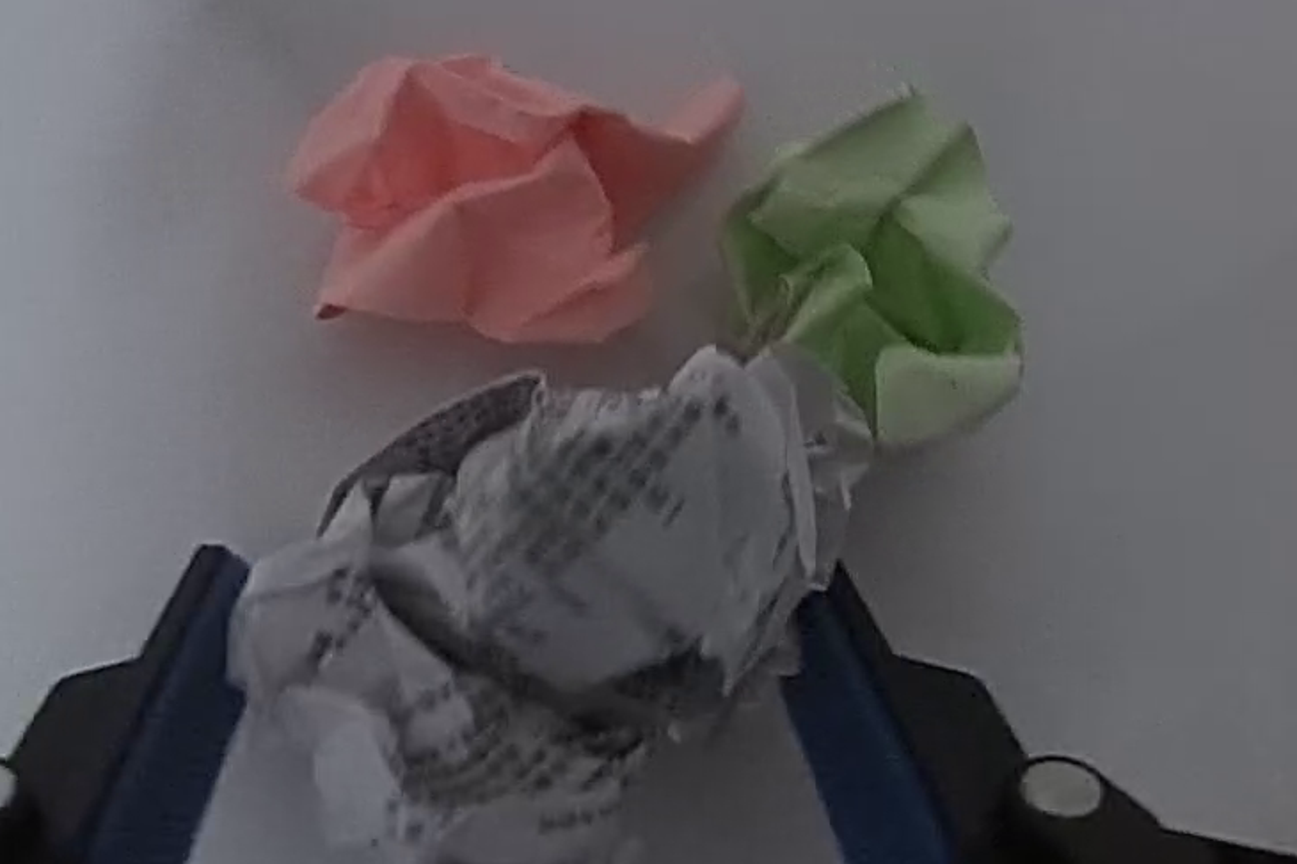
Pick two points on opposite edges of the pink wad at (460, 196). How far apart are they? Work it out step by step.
Physical size: about 4.6 cm
Edges: (292, 177), (663, 219)
Apparent size = sqrt((663 - 292)^2 + (219 - 177)^2) = 373 px
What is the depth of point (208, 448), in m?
0.129
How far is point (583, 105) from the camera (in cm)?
12.0
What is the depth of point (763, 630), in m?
0.098
